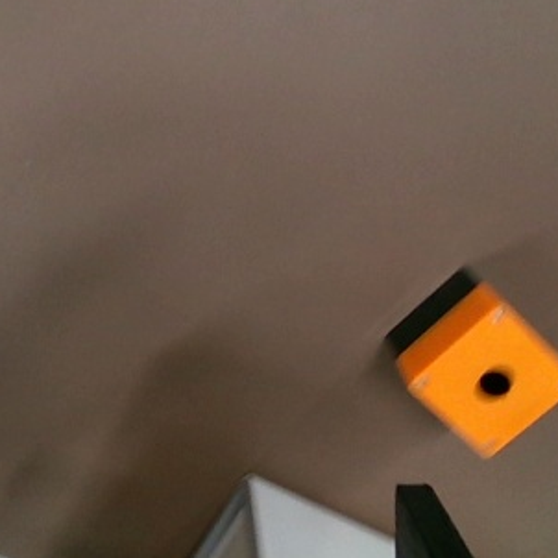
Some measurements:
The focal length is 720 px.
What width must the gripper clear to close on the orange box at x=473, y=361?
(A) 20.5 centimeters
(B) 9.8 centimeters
B
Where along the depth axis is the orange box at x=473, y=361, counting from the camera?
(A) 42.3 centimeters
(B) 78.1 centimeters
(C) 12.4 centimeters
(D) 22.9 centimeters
A
